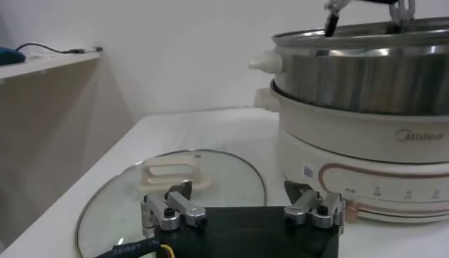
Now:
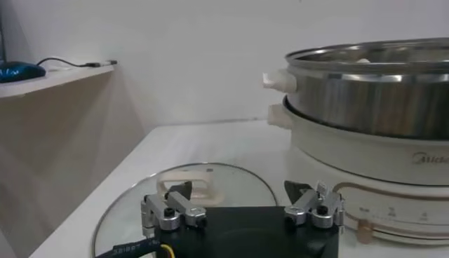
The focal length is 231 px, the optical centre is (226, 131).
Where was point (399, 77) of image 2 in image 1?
[386, 51]
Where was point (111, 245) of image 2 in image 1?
[95, 231]
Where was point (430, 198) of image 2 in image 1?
[414, 176]
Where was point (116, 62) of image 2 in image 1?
[101, 49]
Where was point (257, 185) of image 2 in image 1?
[246, 170]
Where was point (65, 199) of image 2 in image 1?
[52, 191]
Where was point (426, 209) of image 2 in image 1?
[411, 188]
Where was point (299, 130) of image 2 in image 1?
[286, 112]
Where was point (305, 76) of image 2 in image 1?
[292, 54]
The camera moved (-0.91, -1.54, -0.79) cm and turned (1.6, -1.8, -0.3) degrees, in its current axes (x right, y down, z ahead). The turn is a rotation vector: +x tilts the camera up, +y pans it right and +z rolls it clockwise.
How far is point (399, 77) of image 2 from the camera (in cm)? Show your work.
Match in image 1: (386, 51)
Lens distortion: small
With the camera's turn undone = (386, 51) rotated by (-1.6, 1.8, 0.3) degrees = (396, 57)
Shift in y = 57 - 77 = -20 px
Pixels from centre = 57 - 131 = -74 px
Depth = (focal length * move down - pixels from centre * move ahead) / shift = (231 * (-1.54) - (-74) * (-0.79)) / (-20) = (-355.74 - 58.46) / (-20) = -414.2 / (-20) = 20.7 cm
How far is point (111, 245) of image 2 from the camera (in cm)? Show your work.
Match in image 1: (95, 231)
Lens distortion: small
With the camera's turn undone = (95, 231) rotated by (-1.6, 1.8, 0.3) degrees = (102, 236)
Shift in x = 102 - 111 = -9 px, too small to triangulate
Depth ~ 32.1 cm
